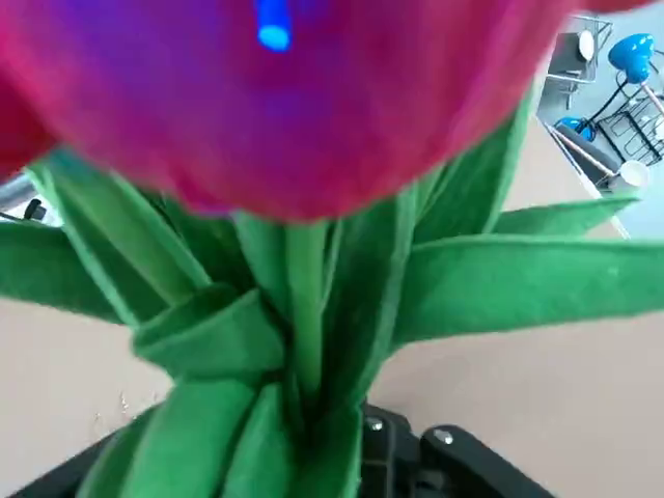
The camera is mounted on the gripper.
- far object the surface at (54, 400) vs the surface at (571, 165): surface at (571, 165)
- far object the surface at (446, 392) vs the surface at (574, 66): surface at (574, 66)
- far object the surface at (24, 214) vs the surface at (561, 427): surface at (24, 214)
- the surface at (547, 197) distance from lens (mm): 573
